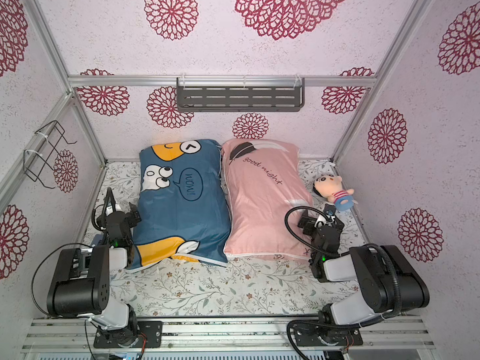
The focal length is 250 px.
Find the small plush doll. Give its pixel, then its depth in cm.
(328, 185), 103.8 cm
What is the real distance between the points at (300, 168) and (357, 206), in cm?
30.1
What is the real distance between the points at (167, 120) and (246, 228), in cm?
60.4
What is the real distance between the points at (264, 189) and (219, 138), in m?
0.387
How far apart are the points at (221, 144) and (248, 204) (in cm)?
42.4
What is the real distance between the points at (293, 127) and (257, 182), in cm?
38.4
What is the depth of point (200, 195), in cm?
100.5
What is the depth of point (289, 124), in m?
1.140
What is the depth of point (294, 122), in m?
1.128
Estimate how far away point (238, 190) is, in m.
0.937
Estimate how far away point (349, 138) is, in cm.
114.7
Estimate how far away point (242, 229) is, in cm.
84.5
